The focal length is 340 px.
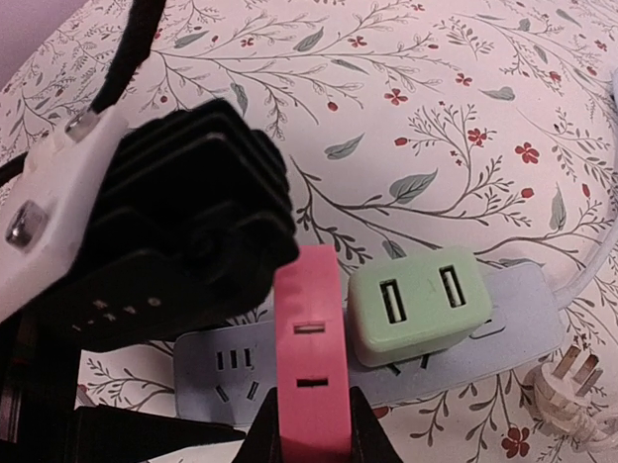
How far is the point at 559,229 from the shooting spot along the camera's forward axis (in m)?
0.161

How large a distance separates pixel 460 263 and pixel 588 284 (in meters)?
0.128

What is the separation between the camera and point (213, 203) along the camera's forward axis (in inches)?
1.82

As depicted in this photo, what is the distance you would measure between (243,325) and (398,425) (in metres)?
0.089

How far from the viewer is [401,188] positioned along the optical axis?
0.593 feet

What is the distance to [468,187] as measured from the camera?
0.176 metres

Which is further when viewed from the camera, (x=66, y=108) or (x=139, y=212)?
(x=66, y=108)

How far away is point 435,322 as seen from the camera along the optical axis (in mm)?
90

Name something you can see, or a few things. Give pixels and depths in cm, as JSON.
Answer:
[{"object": "pink plug", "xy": [312, 378], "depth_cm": 7.2}, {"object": "green USB adapter", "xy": [419, 304], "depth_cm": 9.4}, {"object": "loose white plug", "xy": [567, 388], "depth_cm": 11.2}, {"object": "pale blue power strip", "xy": [216, 363], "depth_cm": 13.3}]

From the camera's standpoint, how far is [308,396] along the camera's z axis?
0.070 metres

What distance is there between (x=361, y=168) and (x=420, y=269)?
10.1cm

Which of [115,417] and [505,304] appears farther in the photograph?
[505,304]

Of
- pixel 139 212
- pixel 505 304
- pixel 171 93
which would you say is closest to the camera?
pixel 139 212

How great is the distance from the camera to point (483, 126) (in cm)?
18.9

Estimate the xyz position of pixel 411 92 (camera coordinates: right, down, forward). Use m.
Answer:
(0.067, -0.091, 0.203)

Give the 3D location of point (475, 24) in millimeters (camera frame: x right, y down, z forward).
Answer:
(140, -174, 223)

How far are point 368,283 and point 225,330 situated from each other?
0.074 meters

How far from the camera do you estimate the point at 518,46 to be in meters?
0.211
